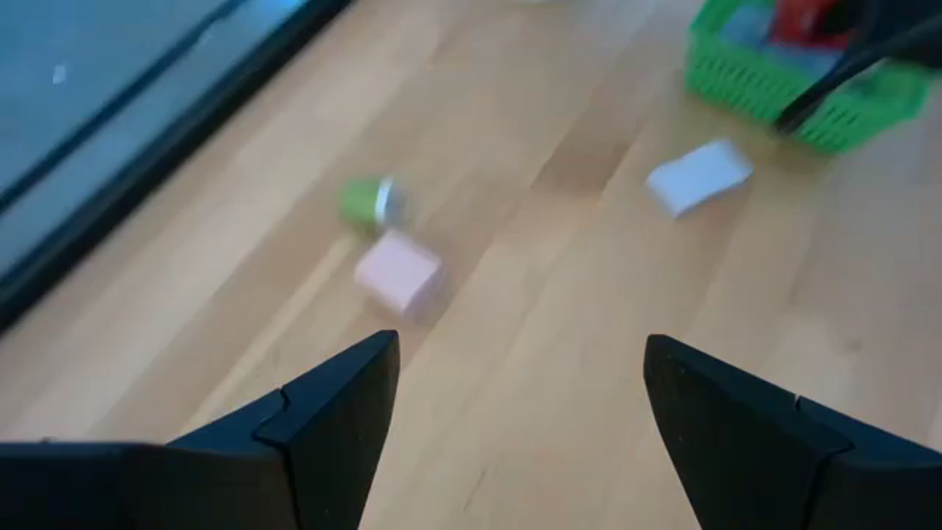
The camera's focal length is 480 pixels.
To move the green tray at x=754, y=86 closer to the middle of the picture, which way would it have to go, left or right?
left
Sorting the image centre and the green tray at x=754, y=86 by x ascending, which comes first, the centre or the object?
the centre
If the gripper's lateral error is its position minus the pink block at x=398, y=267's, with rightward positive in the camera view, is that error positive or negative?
positive
